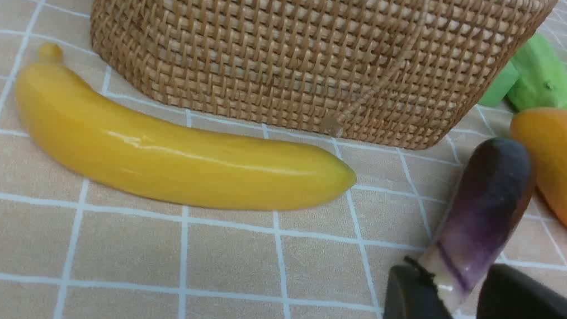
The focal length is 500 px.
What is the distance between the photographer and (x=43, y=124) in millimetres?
226

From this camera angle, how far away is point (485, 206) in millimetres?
277

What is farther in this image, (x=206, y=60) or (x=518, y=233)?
(x=518, y=233)

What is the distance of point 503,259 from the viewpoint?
0.999 feet

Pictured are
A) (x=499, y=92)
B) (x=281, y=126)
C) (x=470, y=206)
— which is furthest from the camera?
(x=499, y=92)

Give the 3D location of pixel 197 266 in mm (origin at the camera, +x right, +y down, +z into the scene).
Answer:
(-39, 49, 227)

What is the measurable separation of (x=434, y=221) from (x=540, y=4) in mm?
132

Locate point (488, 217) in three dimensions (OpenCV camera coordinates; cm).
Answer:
(10.8, 3.1, 27.2)

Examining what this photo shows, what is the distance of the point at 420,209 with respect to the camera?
0.31 m

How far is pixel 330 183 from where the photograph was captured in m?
0.27

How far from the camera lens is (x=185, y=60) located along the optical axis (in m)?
0.27

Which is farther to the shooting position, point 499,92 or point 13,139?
point 499,92

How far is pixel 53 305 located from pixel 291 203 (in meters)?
0.12

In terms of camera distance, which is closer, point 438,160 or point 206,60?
point 206,60

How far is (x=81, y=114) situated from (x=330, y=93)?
0.468 feet

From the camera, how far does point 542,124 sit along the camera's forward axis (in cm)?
35.9

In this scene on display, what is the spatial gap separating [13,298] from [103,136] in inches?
2.94

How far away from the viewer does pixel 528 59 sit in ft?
1.44

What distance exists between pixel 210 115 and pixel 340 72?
0.08 metres

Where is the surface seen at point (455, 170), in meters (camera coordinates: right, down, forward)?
(0.117, 0.008, 0.351)

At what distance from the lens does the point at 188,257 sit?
22.8cm

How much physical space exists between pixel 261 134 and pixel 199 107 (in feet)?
0.13

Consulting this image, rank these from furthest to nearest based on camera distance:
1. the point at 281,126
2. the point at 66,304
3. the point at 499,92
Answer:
1. the point at 499,92
2. the point at 281,126
3. the point at 66,304
